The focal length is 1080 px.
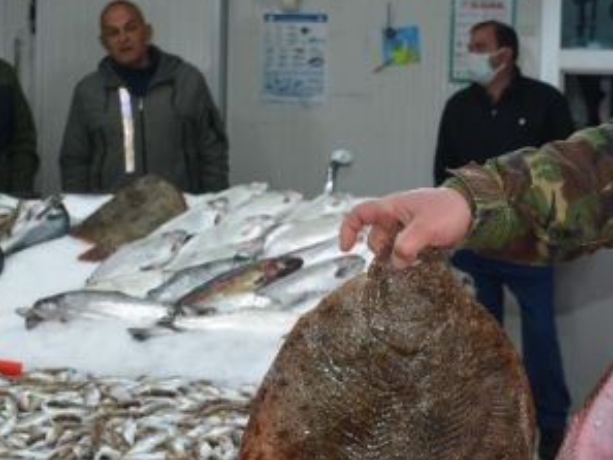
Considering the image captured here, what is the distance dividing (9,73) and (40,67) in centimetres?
261

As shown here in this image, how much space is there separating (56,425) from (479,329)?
1393 mm

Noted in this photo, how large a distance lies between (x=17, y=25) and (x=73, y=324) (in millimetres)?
5978

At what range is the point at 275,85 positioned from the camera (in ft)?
27.4

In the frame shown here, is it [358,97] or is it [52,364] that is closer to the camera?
[52,364]

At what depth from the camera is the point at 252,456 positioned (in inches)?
67.4

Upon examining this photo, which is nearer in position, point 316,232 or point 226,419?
point 226,419

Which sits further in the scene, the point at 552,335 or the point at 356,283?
the point at 552,335

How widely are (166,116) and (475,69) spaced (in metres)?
1.79

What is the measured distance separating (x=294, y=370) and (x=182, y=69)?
15.7ft

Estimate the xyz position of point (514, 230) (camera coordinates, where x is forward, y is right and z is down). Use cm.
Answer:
(185, 36, 0)

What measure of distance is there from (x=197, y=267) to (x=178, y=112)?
8.76 ft

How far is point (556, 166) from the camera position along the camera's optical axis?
74.2 inches

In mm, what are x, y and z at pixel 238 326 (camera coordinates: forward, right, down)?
(3377, -207, 298)

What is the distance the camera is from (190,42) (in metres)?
8.45

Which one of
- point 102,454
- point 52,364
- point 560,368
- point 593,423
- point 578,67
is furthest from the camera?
point 578,67

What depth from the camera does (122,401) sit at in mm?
2906

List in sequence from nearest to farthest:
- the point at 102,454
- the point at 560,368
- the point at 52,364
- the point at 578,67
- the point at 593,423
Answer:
the point at 593,423 < the point at 102,454 < the point at 52,364 < the point at 560,368 < the point at 578,67

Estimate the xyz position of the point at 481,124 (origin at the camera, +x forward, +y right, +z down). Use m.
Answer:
(6.14, 1.01, -0.61)

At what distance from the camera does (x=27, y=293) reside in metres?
3.81

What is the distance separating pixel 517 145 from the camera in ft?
19.9

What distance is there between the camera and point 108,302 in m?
3.55

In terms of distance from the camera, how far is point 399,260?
5.41 feet
